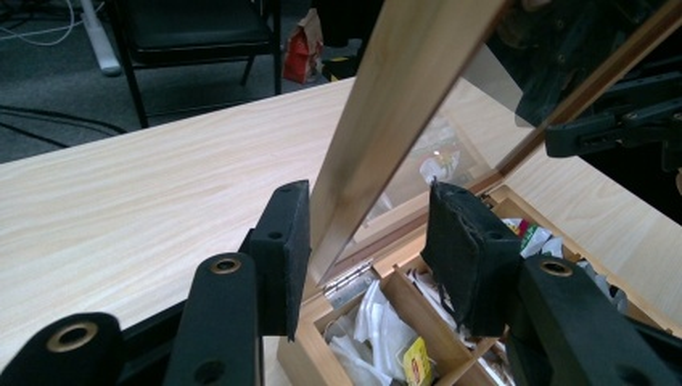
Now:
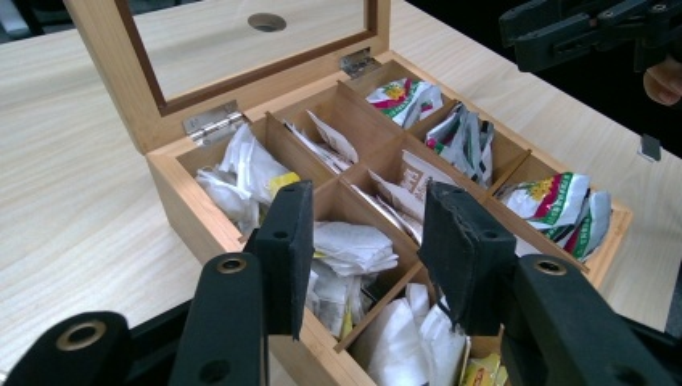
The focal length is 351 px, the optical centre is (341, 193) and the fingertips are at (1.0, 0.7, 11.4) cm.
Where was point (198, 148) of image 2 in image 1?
[333, 310]
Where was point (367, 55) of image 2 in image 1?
[486, 193]
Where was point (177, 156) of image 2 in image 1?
[315, 321]
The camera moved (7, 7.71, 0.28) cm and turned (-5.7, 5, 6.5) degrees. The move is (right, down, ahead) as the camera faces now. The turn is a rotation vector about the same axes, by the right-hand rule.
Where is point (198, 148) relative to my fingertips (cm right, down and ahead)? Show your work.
In image 1: (333, 310)
Lens distortion: small
Corrected for the turn = (333, 310) rotated by (5.7, -5, -6.5) degrees = (314, 275)
Disparity in y = 275 - 148 = 127 px
Pixels from centre = 275 - 193 = 82 px
Depth = (focal length · move down - pixels from centre · move ahead) / disparity = (351 · 7.71 - 82 · 0.28) / 127 = (2706.21 - 22.96) / 127 = 2683.25 / 127 = 21.1 cm
Right of the camera = (x - centre x) · depth / focal length = (198 - 341) · 21.1 / 351 = -8.6 cm
Down from the camera = (y - centre y) · depth / focal length = (148 - 193) · 21.1 / 351 = -2.7 cm
Offset = (right, down, depth) - fingertips = (-8.6, -2.7, 21.1) - (1.0, 0.7, 11.4) = (-9.6, -3.4, 9.7) cm
Would closing now pinch that exact spot? no
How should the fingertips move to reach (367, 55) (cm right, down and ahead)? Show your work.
In image 1: (486, 193)
Lens distortion: small
Corrected for the turn = (486, 193) rotated by (5.7, -5, -6.5) degrees = (449, 144)
Disparity in y = 144 - 55 = 89 px
Pixels from centre = 144 - 193 = -49 px
Depth = (focal length · move down - pixels from centre · move ahead) / disparity = (351 · 7.71 - (-49) · 0.28) / 89 = (2706.21 - (-13.72)) / 89 = 2719.93 / 89 = 30.6 cm
Right of the camera = (x - centre x) · depth / focal length = (367 - 341) · 30.6 / 351 = 2.3 cm
Down from the camera = (y - centre y) · depth / focal length = (55 - 193) · 30.6 / 351 = -12.0 cm
Offset = (right, down, depth) - fingertips = (2.3, -12.0, 30.6) - (1.0, 0.7, 11.4) = (1.3, -12.7, 19.2) cm
Would closing now pinch that exact spot? no
